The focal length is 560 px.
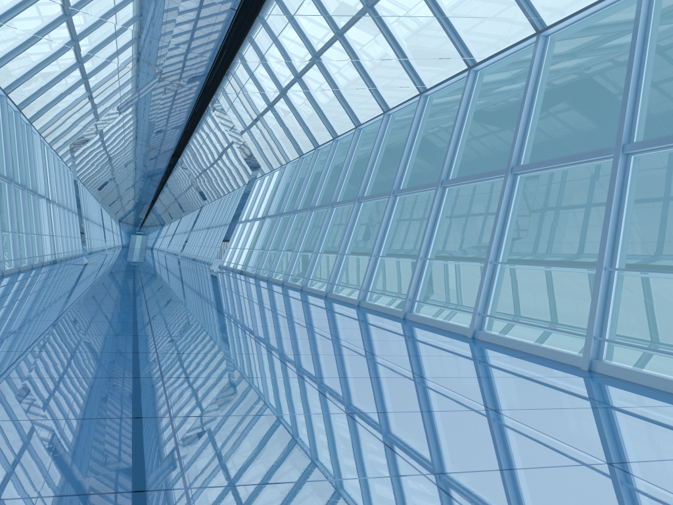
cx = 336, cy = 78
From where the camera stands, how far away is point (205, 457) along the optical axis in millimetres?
2448

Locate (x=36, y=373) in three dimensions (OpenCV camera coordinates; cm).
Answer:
(-202, 198, 375)

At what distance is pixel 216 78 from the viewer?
9.71m

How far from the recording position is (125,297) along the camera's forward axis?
9.29 meters

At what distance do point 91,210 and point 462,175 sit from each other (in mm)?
25792

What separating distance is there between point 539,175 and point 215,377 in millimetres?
43909

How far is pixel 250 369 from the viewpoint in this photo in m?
4.31

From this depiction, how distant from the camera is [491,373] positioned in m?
4.80

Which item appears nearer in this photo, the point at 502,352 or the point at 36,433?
the point at 36,433

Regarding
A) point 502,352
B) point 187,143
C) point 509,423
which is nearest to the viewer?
point 509,423

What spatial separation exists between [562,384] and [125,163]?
20296 millimetres

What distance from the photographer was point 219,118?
12453 mm

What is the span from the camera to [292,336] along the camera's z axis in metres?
6.15

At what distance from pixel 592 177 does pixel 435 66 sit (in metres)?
42.1

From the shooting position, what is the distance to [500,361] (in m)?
5.48

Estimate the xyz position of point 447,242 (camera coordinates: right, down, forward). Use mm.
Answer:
(7169, 10566, 36023)

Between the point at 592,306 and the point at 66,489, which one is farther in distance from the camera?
the point at 592,306

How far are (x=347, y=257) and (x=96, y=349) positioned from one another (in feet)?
86.5

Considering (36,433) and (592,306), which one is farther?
(592,306)

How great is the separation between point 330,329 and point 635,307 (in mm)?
46706

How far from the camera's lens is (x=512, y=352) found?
6.14 m

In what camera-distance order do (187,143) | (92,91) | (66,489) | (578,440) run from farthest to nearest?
(187,143), (92,91), (578,440), (66,489)

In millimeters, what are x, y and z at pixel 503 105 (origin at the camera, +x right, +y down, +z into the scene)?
(13485, 2145, 45038)
